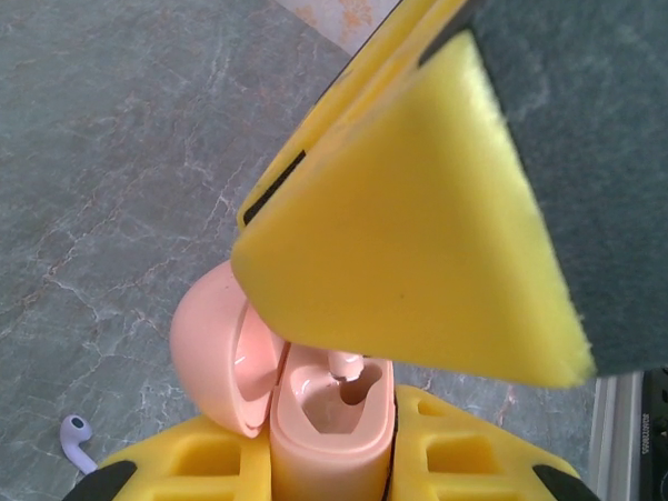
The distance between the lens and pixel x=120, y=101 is 38.2 centimeters.
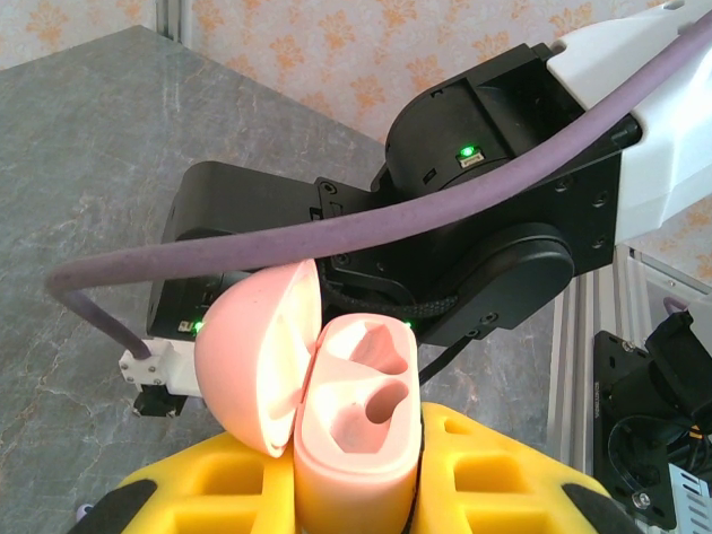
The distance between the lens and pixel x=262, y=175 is 16.4 centimeters.
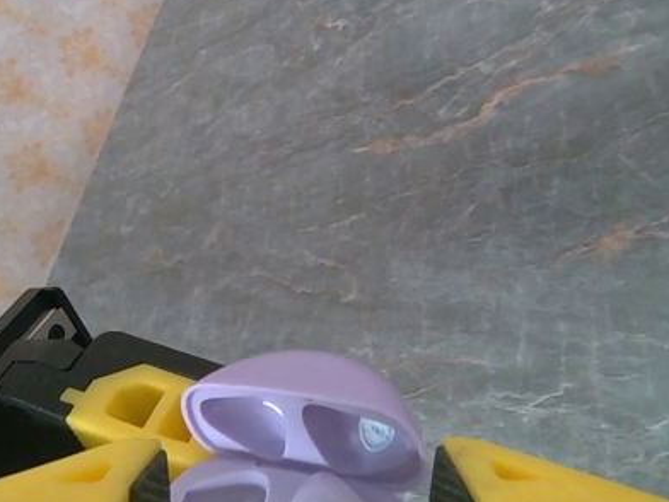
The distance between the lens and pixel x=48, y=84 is 71.9 centimeters.
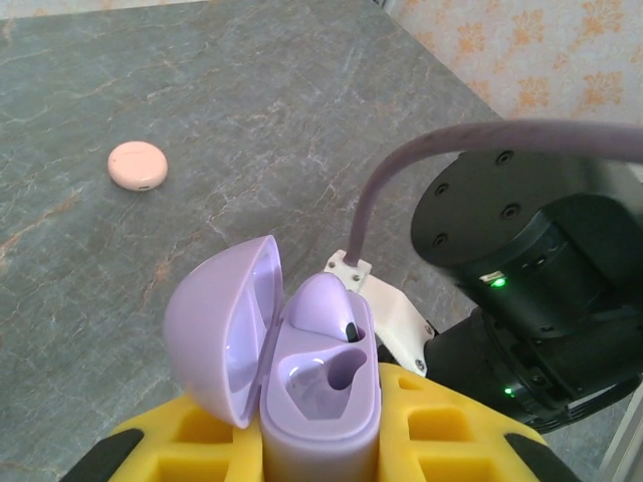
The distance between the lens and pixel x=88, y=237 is 32.0 centimeters.
